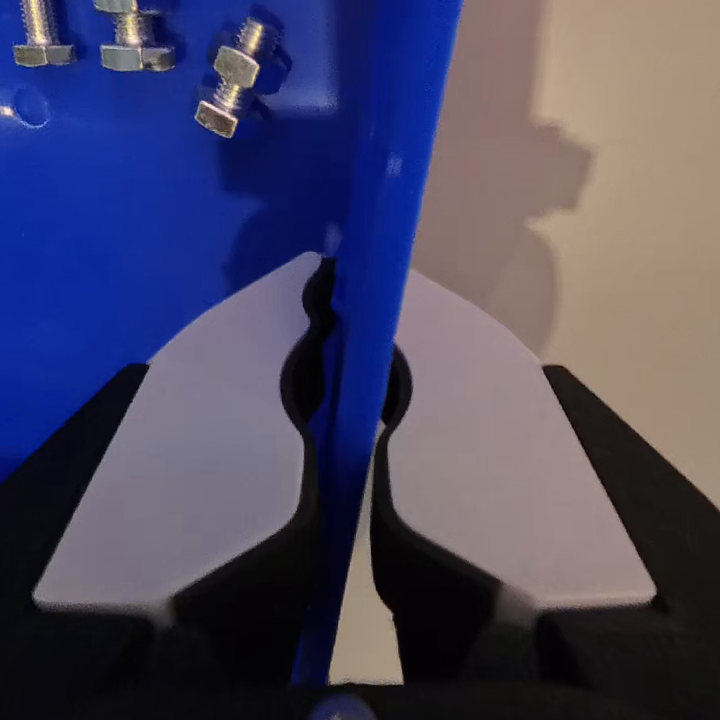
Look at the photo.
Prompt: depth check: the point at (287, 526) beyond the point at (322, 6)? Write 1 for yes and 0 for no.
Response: 0

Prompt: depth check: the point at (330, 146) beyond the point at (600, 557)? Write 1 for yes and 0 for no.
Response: 1

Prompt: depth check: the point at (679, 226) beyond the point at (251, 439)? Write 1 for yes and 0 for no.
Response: 1

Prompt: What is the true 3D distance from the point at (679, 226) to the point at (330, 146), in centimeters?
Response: 9 cm

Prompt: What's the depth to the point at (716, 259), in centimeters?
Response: 17 cm

